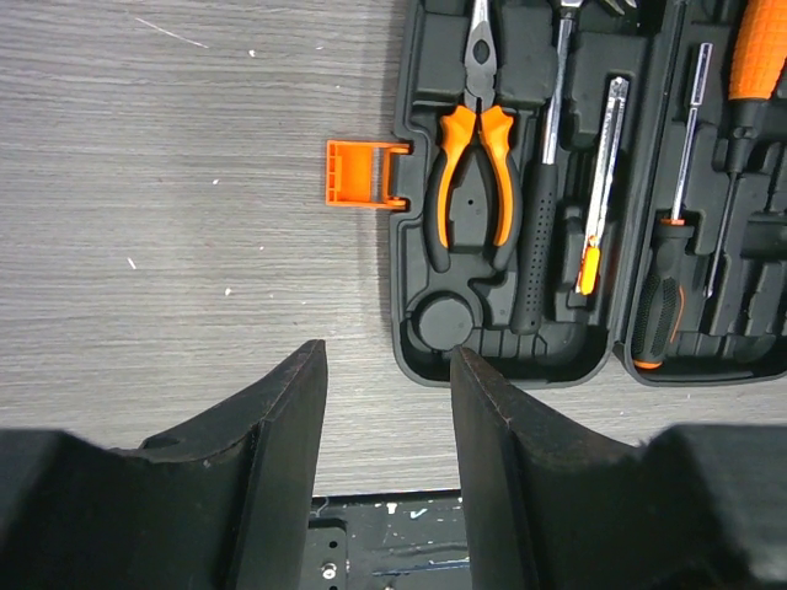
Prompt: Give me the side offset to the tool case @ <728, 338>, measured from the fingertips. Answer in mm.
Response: Right 241 mm.

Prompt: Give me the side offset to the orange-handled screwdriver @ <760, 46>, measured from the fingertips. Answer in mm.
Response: Right 210 mm.

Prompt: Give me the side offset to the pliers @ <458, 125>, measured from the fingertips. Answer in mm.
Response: Right 36 mm.

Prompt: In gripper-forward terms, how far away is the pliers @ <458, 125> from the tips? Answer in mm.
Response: About 157 mm.

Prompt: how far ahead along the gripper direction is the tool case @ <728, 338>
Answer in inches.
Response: About 4.5 in.

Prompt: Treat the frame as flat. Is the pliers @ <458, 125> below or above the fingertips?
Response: Above.

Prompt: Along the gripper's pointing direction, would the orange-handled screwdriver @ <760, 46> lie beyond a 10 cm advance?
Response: Yes.

